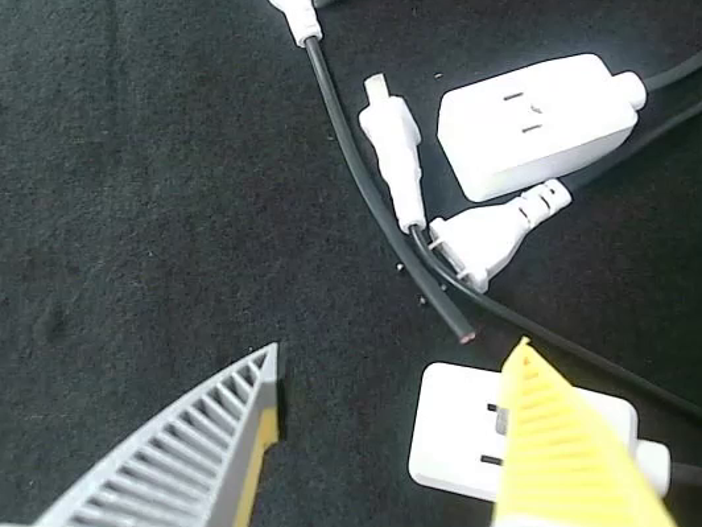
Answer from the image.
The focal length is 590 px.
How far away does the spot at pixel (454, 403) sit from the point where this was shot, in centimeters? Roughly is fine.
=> It's 14cm away.
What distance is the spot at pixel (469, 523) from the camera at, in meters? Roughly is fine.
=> 0.15m from the camera.
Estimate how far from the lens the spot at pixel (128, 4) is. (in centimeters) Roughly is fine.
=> Approximately 23cm.
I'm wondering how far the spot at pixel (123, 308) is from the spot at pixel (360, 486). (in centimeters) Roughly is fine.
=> I get 9cm.
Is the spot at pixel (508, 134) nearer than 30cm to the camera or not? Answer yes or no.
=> Yes
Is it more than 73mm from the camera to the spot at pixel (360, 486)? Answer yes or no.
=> Yes
